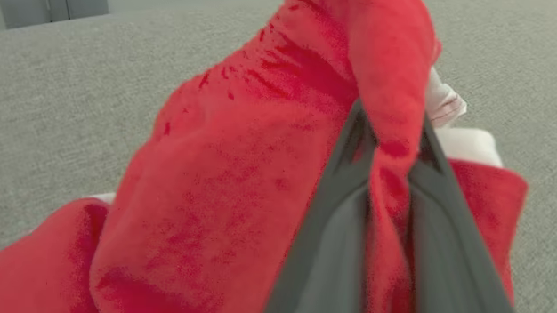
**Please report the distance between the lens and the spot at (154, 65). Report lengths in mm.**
About 270 millimeters from the camera.

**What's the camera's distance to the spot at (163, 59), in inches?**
About 10.8 inches.

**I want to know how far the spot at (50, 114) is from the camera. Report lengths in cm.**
I'd estimate 23.5 centimeters.

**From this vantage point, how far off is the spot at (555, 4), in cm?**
43.6 centimeters.

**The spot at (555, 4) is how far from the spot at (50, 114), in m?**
My estimate is 0.498 meters.

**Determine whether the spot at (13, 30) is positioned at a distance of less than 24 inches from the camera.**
Yes.

